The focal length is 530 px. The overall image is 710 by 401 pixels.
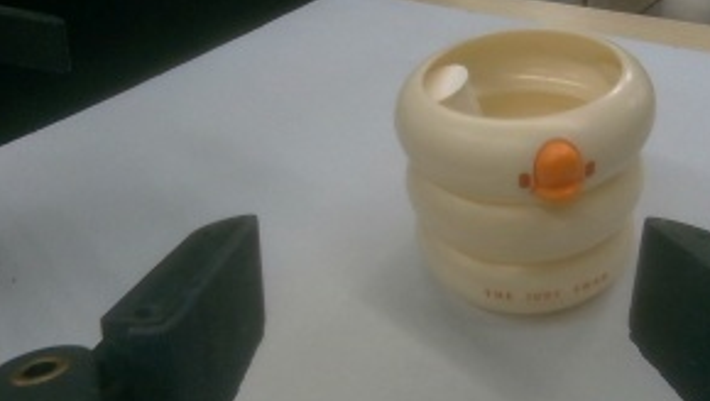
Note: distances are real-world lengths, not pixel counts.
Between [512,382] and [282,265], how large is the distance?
139 mm

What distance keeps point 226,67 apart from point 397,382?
1.283ft

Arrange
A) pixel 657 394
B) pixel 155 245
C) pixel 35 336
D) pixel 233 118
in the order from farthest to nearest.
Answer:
pixel 233 118
pixel 155 245
pixel 35 336
pixel 657 394

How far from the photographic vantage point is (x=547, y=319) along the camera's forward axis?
9.21 inches

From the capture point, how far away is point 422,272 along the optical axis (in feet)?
0.89

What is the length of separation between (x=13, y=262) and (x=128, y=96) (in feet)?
0.72

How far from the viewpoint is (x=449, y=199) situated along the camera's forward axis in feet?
0.69

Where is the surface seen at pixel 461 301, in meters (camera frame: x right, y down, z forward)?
(0.051, 0.049, 0.252)

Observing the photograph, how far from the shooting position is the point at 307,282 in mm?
283

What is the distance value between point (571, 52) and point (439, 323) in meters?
0.14

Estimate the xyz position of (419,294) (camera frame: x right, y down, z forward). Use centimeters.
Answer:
(3.2, 4.7, 26.0)

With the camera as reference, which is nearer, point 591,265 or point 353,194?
point 591,265

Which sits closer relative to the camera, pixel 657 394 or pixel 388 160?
pixel 657 394

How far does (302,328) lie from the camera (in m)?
0.26

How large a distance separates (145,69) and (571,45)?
706mm

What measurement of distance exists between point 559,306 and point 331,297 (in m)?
0.11

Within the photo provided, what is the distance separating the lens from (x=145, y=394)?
0.07m

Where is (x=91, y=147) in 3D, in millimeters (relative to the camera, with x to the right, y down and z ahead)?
(-211, -42, 448)

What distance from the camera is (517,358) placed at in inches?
8.74

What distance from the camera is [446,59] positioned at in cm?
23.8

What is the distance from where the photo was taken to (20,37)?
0.26 metres

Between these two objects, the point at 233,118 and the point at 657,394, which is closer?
the point at 657,394

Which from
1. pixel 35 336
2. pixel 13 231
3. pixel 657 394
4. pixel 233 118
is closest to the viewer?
pixel 657 394
